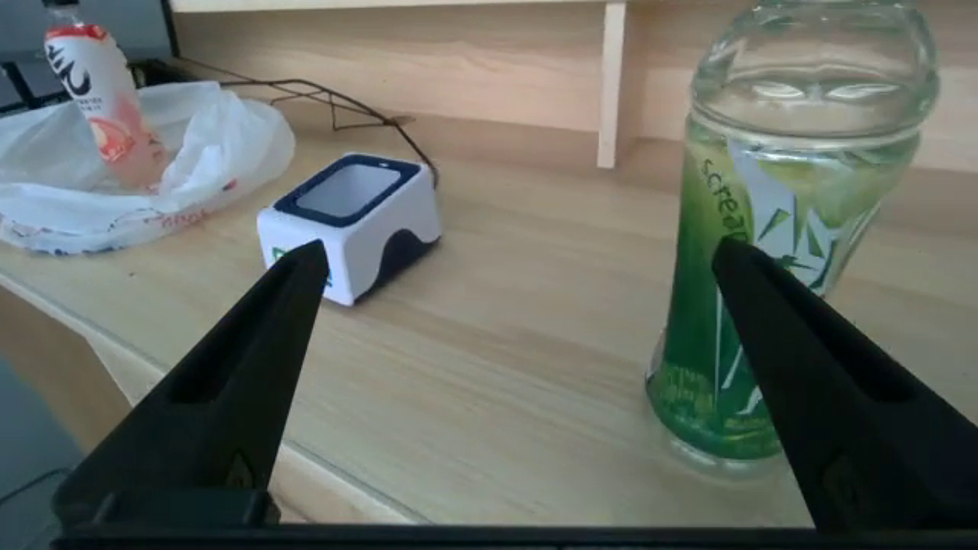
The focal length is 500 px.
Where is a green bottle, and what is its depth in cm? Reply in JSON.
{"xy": [780, 229], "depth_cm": 15.4}
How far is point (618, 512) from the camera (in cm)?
22.7
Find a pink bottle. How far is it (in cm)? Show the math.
Position in the image: (93, 92)
Edges: (78, 106), (131, 77)
Size in the image = sqrt((131 - 78)**2 + (106 - 77)**2) = 60 px
Physical size ~ 6.5 cm
Depth = focal length * physical size / size in the image = 500 * 6.5 / 60 = 54.2 cm
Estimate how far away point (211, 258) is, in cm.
45.7
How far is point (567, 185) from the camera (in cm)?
50.6
